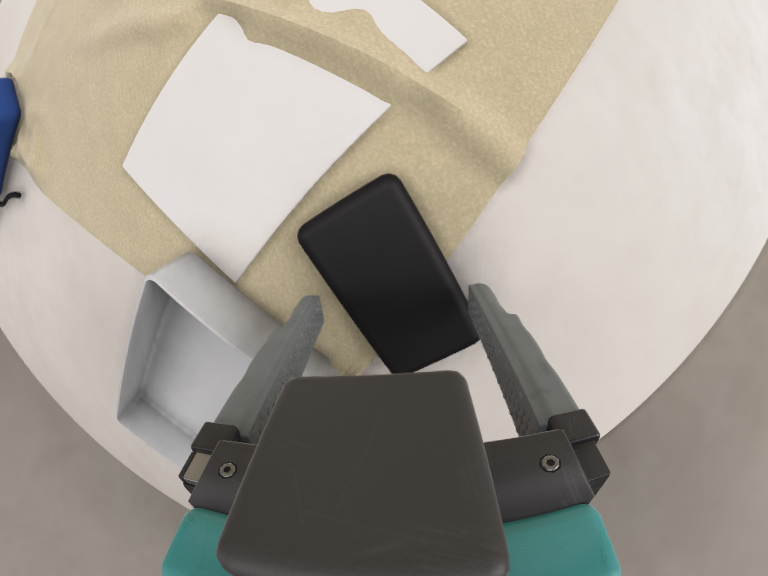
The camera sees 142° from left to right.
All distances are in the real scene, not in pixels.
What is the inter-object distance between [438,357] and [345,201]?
111mm

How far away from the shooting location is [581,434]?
0.202ft

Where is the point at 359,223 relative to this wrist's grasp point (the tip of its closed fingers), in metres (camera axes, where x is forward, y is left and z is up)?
(-0.006, 0.019, 0.043)

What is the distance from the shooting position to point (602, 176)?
164mm

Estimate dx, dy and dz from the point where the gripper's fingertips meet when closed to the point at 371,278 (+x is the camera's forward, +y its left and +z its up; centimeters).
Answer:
(0.6, 1.3, 1.4)

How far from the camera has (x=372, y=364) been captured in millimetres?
228

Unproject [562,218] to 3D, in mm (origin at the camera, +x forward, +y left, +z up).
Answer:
(178, -118, 46)

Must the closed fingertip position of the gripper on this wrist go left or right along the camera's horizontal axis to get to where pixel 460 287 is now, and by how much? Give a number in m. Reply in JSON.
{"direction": "right", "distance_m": 0.040}

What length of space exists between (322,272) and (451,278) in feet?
0.24

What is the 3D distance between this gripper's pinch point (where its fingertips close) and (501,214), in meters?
0.09

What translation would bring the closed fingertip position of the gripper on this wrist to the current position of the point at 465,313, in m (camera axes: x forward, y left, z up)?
(0.013, -0.043, -0.007)

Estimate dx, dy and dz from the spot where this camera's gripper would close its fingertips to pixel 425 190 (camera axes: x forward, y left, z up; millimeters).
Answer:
(8, -19, 66)

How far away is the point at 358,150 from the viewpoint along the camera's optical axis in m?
0.17

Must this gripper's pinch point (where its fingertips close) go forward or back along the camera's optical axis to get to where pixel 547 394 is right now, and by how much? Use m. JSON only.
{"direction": "back", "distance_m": 0.090}

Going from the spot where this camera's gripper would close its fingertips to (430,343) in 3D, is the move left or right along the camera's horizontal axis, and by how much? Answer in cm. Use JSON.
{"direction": "right", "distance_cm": 2.3}

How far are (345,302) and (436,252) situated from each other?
60mm

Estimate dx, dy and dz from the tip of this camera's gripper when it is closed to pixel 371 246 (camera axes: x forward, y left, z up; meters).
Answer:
(-0.002, 0.012, 0.031)

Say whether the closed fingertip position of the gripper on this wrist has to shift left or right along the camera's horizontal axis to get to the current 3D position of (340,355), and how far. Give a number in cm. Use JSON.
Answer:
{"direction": "left", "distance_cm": 3.8}

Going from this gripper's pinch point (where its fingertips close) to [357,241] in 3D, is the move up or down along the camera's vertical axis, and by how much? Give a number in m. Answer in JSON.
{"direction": "up", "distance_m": 0.034}

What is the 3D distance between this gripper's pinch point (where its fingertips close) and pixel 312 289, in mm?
66
